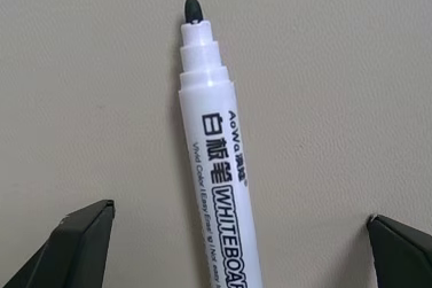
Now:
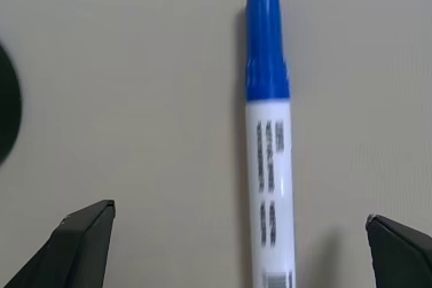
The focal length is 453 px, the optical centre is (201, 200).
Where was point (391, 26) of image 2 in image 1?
out of view
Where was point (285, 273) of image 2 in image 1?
out of view
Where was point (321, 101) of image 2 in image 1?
out of view
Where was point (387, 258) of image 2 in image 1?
on the gripper
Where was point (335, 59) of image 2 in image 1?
out of view
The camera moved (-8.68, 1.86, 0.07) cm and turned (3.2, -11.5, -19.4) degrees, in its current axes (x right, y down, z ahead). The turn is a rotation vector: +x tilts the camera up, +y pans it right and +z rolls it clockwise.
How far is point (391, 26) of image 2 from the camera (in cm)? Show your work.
Same point in image 1: out of view, so can't triangulate
Depth by eye: about 13.4 cm
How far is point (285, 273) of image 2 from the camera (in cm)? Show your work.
Same point in image 1: out of view, so can't triangulate
Depth by eye: about 14.6 cm
